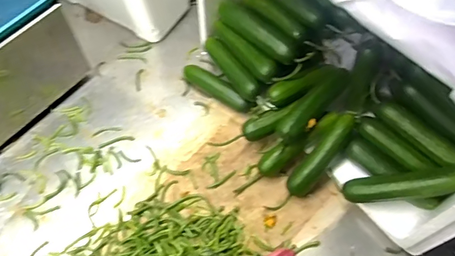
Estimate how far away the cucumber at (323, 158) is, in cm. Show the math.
Opposite edges: (353, 115), (291, 194)
Actual size ≈ 13.2 cm
Apparent size = √((353 − 291)² + (194 − 115)²) = 100 px
Focal length ≈ 400 px
Distance from the camera = focal length × actual size / apparent size = 400 × 13.2 / 100 = 52.8 cm
